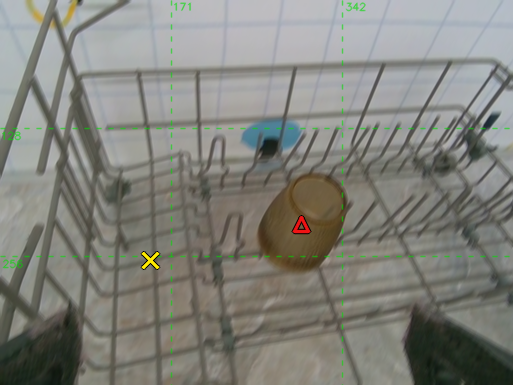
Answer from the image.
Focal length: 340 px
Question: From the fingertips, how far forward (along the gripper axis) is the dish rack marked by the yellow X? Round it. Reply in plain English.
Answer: Around 25 centimetres to go.

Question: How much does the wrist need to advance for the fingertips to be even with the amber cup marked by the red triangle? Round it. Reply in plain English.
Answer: About 17 centimetres along the axis.

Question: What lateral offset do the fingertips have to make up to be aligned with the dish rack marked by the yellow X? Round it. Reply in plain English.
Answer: Estimate: 11 centimetres to the left.

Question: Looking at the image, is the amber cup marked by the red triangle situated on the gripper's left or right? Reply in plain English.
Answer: My answer: right.

